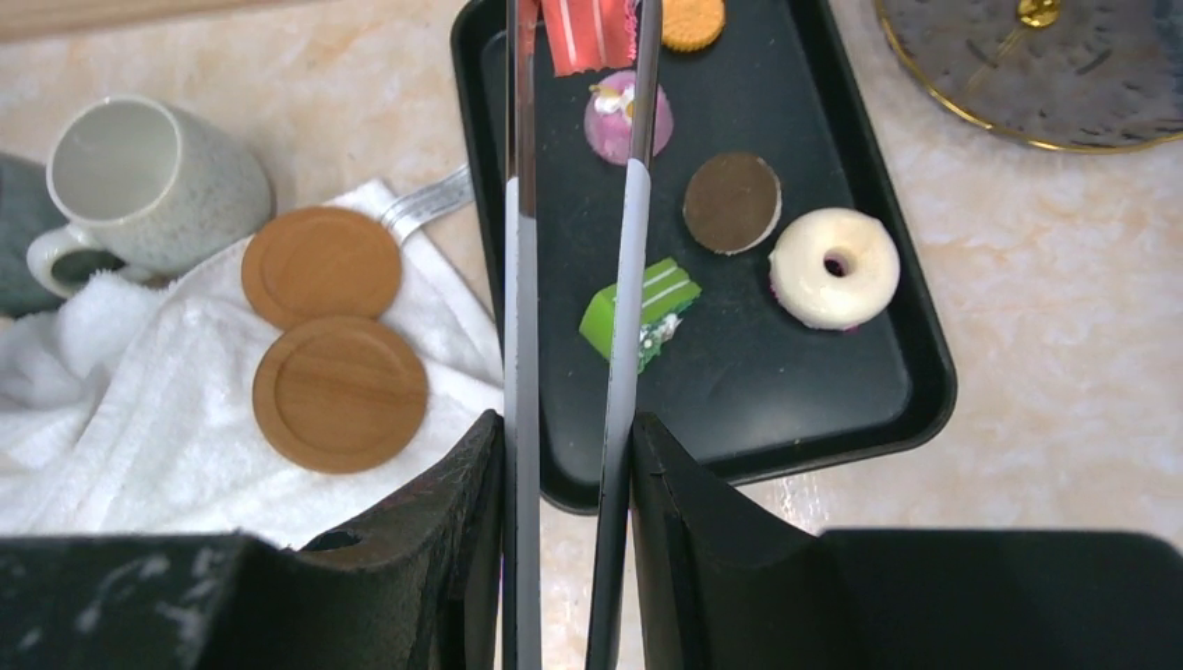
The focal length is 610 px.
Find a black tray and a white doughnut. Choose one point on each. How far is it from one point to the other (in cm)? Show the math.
Black tray: at (781, 398), depth ≈ 35.0 cm
White doughnut: at (836, 236), depth ≈ 33.4 cm
Offset in the image plane ≈ 9.5 cm
Depth offset = 35.0 − 33.4 = 1.6 cm
Straight-line distance = √(offset in the image plane² + depth offset²) = √(9.5² + 1.6²) = 9.6 cm
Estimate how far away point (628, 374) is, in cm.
13.0
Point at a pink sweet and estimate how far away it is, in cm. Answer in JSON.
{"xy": [606, 126], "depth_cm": 36.5}
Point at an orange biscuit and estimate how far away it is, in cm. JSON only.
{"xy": [703, 27], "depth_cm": 39.2}
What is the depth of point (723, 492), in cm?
9.4
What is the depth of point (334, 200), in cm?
38.9
